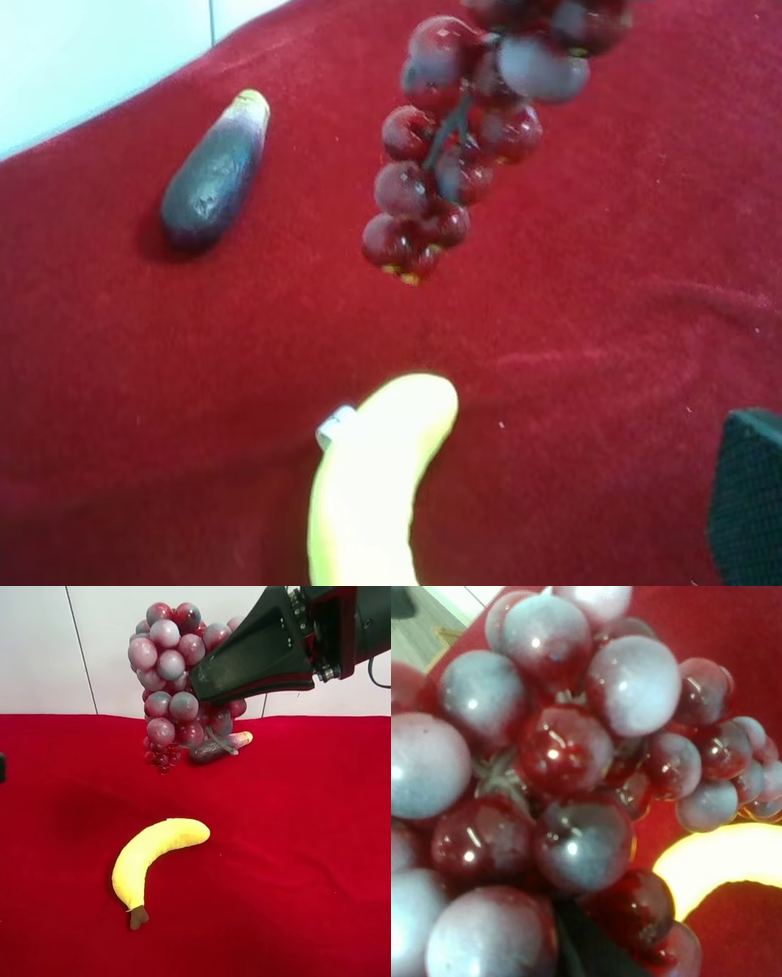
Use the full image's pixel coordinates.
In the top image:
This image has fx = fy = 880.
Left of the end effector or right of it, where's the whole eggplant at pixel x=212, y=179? left
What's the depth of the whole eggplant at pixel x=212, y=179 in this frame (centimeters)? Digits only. 53
